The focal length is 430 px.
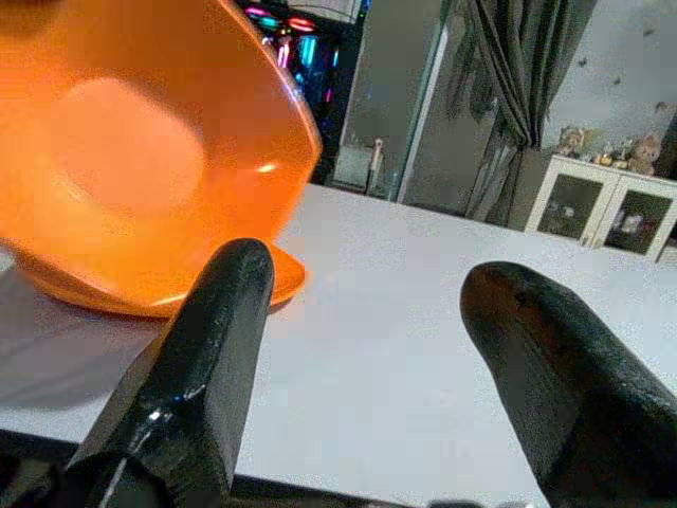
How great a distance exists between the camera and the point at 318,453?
0.207 meters

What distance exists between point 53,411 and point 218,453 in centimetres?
19.2

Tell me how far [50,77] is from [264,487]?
0.259m

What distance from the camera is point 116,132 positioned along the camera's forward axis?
0.924 ft

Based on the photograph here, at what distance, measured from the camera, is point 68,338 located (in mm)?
255

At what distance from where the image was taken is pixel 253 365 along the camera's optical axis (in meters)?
0.084

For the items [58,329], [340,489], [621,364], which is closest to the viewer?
[621,364]

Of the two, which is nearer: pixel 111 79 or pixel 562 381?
pixel 562 381

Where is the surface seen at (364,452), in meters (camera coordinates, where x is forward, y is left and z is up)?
(0.212, -0.013, -0.100)

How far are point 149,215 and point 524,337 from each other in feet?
0.902

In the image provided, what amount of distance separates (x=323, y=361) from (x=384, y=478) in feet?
0.300

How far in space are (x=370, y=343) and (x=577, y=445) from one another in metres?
0.248

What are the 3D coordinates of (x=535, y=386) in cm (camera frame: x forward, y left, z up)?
(7.4, -3.4, -2.4)

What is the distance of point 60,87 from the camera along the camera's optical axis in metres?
0.262

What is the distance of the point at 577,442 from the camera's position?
64 mm

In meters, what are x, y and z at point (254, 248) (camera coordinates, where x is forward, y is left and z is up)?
(0.094, 0.018, 0.000)

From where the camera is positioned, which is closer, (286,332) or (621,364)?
(621,364)

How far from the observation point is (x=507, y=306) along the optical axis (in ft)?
0.270

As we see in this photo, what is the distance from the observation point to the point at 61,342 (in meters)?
0.250

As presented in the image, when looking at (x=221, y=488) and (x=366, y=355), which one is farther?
(x=366, y=355)

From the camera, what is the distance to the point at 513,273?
3.40 inches

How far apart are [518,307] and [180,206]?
275 millimetres

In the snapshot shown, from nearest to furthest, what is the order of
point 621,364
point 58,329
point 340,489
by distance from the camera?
point 621,364 < point 340,489 < point 58,329
